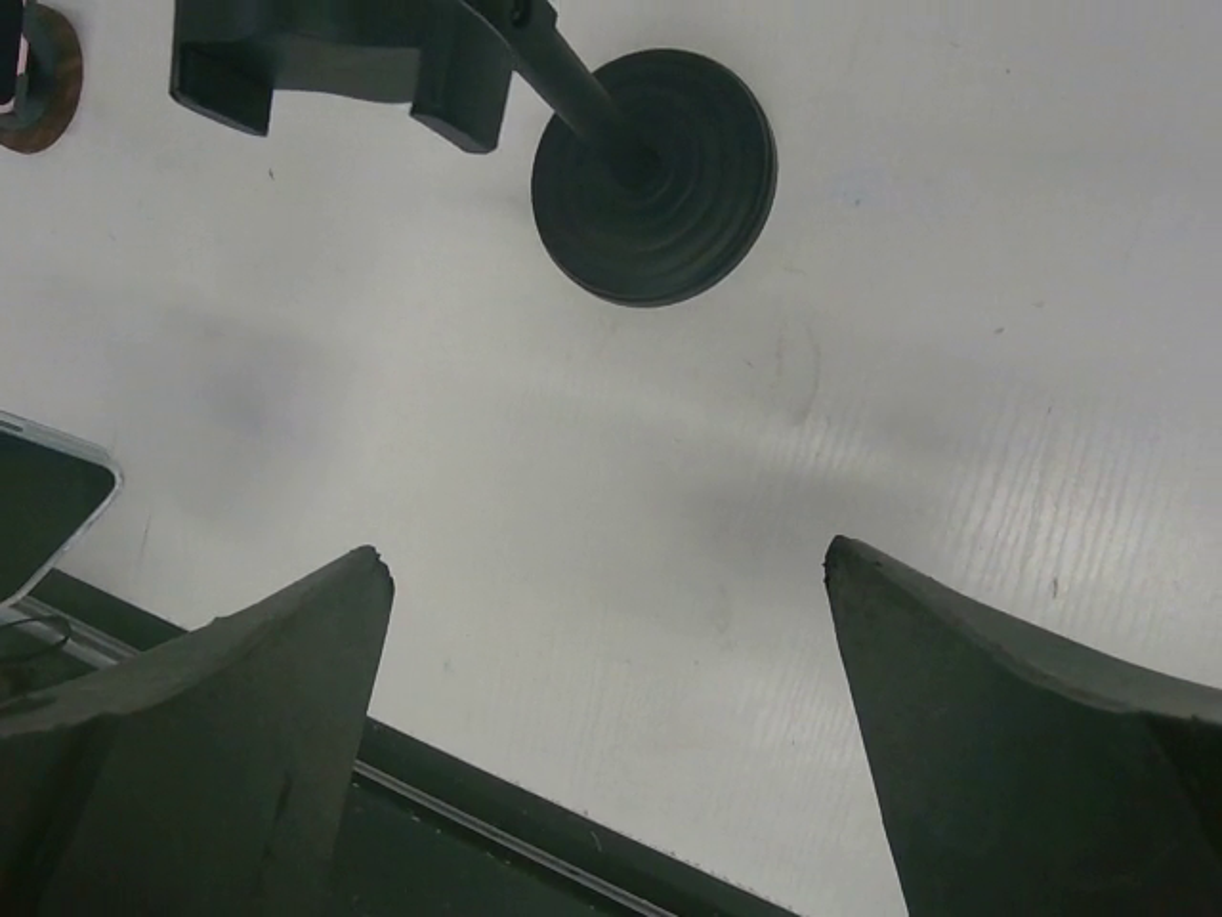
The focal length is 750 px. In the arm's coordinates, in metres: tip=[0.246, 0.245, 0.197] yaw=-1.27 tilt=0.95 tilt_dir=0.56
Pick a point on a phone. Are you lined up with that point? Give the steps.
Phone: pixel (62, 482)
Where the gripper would land if lowered vertically: (760, 517)
Gap right in the picture ≈ -0.233 m
Gap up in the picture ≈ 0.017 m
Picture right, in the arm's axes = (cos(yaw), sin(yaw)) = (cos(-1.27), sin(-1.27)) = (0.296, -0.955)
Picture up, in the arm's axes = (-sin(yaw), cos(yaw)) = (0.955, 0.296)
Move = gap right * picture right + gap up * picture up = -0.233 * (0.296, -0.955) + 0.017 * (0.955, 0.296) = (-0.053, 0.228) m
Target = tip + move = (0.246, 0.245) + (-0.053, 0.228) = (0.193, 0.473) m
Length of the move = sqrt((-0.053)^2 + 0.228^2) = 0.234 m
Lined up (within 0.02 m)? 0.234 >= 0.02, so no
